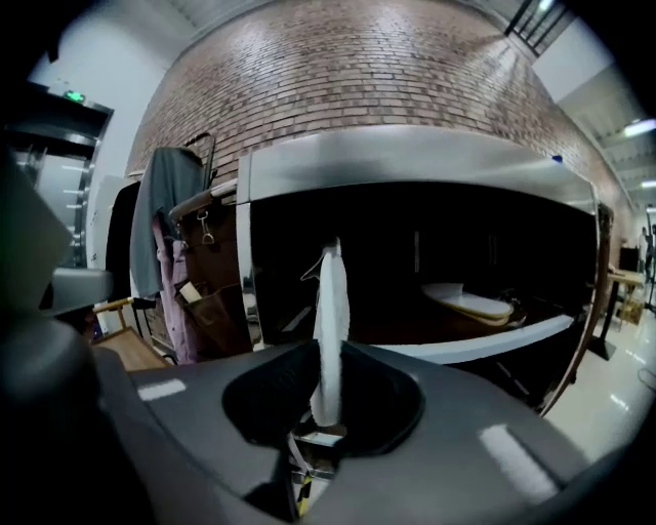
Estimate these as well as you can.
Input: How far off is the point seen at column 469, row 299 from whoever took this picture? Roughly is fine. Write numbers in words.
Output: twenty-seven centimetres
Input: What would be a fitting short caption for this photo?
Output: Gripper view in a brick-walled room
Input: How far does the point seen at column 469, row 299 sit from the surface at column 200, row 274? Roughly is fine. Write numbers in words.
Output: sixty centimetres
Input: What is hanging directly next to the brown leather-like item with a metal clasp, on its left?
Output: Hanging clothes, including a grey garment and a pink one, are next to it.
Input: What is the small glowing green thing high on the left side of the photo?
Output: It is a lit green sign that looks like an exit sign.
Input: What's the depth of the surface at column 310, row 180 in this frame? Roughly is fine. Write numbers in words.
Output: seventeen centimetres
